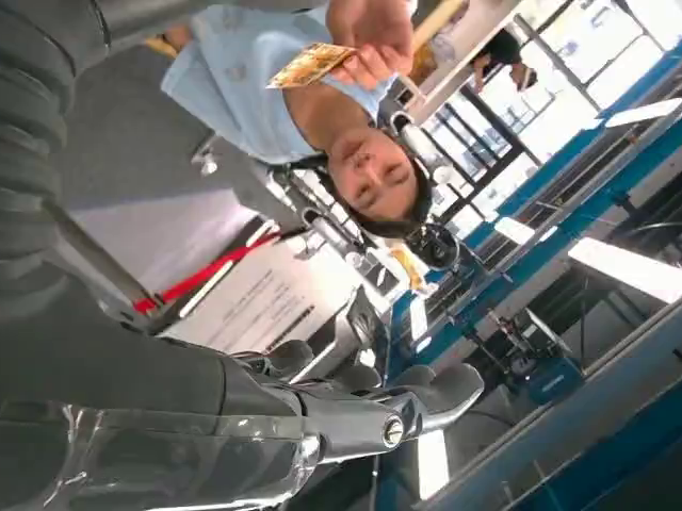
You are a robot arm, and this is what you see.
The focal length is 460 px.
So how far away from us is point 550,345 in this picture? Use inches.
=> I'd say 81.2 inches.
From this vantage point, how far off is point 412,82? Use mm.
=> 2875 millimetres or so.
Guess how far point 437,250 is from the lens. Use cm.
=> Approximately 223.4 centimetres.
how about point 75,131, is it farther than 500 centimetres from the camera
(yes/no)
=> No
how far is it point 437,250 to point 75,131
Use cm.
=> The distance is about 186.6 centimetres.
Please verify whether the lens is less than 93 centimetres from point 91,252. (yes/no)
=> No
